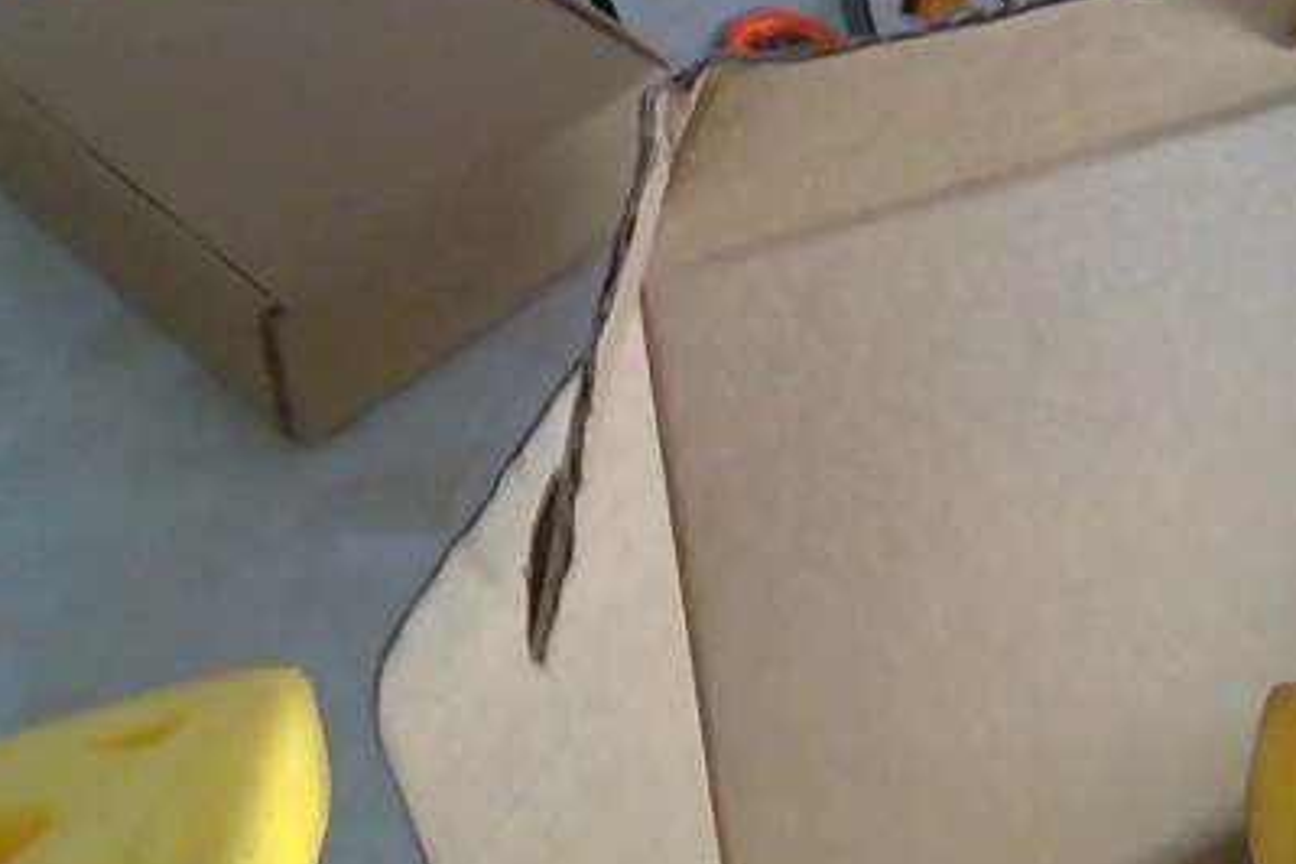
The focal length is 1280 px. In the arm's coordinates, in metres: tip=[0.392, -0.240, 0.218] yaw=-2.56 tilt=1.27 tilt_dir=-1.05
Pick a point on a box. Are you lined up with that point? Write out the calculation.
Box: at (326, 134)
Going straight down, the gripper lands: below the picture
Error right in the picture ≈ -0.102 m
Error up in the picture ≈ 0.235 m
Picture right, in the arm's axes = (cos(yaw), sin(yaw)) = (cos(-2.56), sin(-2.56)) = (-0.836, -0.549)
Picture up, in the arm's axes = (-sin(yaw), cos(yaw)) = (0.549, -0.836)
Move = error right * picture right + error up * picture up = -0.102 * (-0.836, -0.549) + 0.235 * (0.549, -0.836) = (0.214, -0.140) m
Target = tip + move = (0.392, -0.240) + (0.214, -0.140) = (0.606, -0.380) m
Length of the move = sqrt(0.214^2 + (-0.140)^2) = 0.256 m
Lined up (within 0.02 m)? 0.256 >= 0.02, so no
